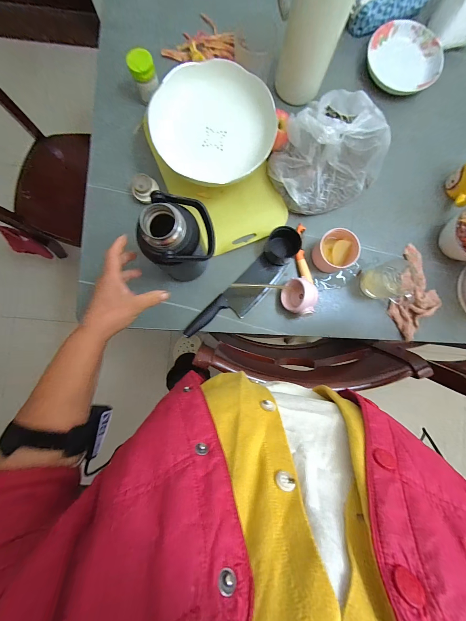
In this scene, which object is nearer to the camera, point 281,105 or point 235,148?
point 235,148

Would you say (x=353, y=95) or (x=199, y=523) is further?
(x=353, y=95)

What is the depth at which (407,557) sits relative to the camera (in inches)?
6.02

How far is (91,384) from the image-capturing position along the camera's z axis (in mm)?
336

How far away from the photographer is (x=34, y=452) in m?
0.289

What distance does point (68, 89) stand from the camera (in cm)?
132.7

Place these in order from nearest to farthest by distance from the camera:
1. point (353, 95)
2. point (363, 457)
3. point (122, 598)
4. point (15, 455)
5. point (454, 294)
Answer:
point (122, 598), point (363, 457), point (15, 455), point (353, 95), point (454, 294)

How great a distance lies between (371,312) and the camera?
57.3 centimetres

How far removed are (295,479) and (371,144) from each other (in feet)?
1.832

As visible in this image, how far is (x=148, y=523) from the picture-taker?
0.162 m

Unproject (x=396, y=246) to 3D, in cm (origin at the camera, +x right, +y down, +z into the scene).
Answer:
(37.8, -14.8, 57.9)

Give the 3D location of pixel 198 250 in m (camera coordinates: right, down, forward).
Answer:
(-0.060, -0.102, 0.428)

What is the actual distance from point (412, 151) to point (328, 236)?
304 millimetres

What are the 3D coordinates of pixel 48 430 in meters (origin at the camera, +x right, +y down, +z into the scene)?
(-0.217, 0.141, 0.295)

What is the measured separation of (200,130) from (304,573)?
648mm

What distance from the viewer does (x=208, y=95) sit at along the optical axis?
0.492 m

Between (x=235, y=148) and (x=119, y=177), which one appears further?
(x=119, y=177)

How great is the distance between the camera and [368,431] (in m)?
0.230

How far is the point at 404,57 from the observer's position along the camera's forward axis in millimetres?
596

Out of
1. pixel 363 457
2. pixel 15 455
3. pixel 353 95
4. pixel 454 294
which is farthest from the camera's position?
pixel 454 294

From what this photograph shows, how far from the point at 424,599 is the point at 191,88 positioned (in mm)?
700

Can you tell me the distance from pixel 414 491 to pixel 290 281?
0.400m
